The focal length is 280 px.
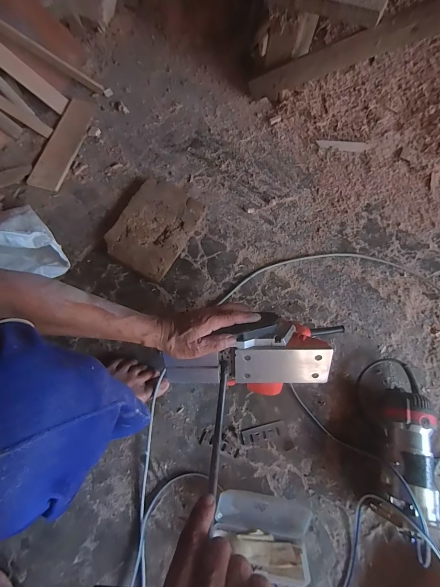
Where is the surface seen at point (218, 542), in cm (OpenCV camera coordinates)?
(-0.1, 22.0, 23.9)

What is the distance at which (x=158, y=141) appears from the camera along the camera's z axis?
2.504 feet

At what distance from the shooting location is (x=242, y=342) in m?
0.441

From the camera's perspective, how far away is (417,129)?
743mm

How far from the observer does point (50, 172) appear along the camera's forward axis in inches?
28.41

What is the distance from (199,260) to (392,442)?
513 millimetres

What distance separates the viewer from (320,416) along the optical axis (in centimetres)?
53.2

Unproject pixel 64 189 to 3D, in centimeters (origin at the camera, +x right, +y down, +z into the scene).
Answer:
(-38.3, -25.5, 69.9)

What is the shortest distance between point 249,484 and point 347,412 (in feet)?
0.759

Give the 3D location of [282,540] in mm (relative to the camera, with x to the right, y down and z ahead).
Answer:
(106, 417, 454)

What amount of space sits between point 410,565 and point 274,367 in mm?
492

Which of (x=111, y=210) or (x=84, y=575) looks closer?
(x=84, y=575)

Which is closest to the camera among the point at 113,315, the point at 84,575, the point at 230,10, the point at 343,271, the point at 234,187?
the point at 113,315

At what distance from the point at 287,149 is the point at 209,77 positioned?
13.43 inches

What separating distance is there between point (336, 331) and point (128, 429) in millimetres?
406

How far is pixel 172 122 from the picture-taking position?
0.790 m

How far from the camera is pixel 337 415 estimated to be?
53.5 centimetres

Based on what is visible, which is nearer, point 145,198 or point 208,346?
point 208,346

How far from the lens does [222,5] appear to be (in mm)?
850

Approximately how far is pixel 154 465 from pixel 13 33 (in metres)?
1.002

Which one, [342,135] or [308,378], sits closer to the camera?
[308,378]

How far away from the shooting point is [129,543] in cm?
45.6

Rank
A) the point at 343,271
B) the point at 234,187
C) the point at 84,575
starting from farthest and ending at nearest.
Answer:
the point at 234,187, the point at 343,271, the point at 84,575
